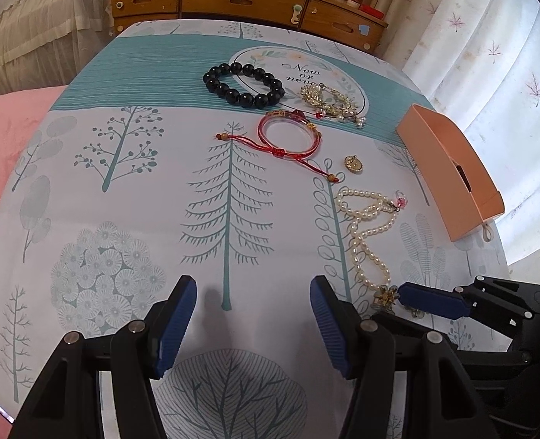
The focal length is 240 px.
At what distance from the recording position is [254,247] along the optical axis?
0.16 m

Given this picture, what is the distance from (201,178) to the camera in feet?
0.58

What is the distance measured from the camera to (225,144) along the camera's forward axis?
7.76 inches

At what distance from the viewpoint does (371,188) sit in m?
0.21

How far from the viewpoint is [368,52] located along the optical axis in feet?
2.58

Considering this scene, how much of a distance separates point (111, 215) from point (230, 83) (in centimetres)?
20.1

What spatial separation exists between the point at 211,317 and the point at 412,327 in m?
0.12

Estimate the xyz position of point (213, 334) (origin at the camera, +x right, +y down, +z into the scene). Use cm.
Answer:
(-3.3, 7.0, 12.9)

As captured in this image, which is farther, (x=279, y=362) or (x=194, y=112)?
(x=194, y=112)

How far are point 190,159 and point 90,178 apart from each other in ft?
0.29

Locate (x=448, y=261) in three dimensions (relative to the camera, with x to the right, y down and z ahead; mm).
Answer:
(193, 46, 200)

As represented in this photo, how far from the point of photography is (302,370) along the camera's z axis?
129 millimetres

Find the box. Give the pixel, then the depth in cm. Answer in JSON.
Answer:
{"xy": [449, 173], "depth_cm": 20.9}

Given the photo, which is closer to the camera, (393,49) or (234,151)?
(234,151)

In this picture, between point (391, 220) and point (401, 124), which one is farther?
point (401, 124)

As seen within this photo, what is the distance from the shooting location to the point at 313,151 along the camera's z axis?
8.29 inches

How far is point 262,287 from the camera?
5.90 inches
